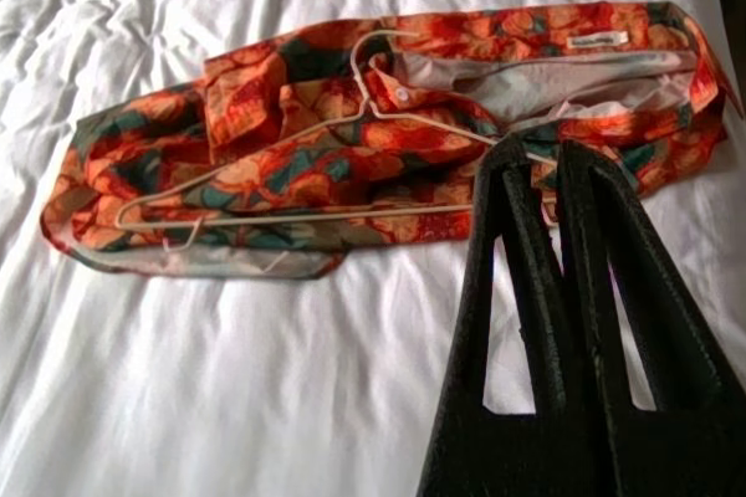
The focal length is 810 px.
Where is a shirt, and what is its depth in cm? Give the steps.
Pixel: (340, 144)
Edges: (43, 216), (711, 55)
Size in pixels = √((711 - 43)² + (216 - 55)²) = 687 px
Real size ≈ 60.6 cm
Distance = focal length × real size / size in pixels = 810 × 60.6 / 687 = 71.4 cm
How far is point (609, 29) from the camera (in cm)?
78.0
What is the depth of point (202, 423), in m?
0.567
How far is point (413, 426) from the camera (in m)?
0.560
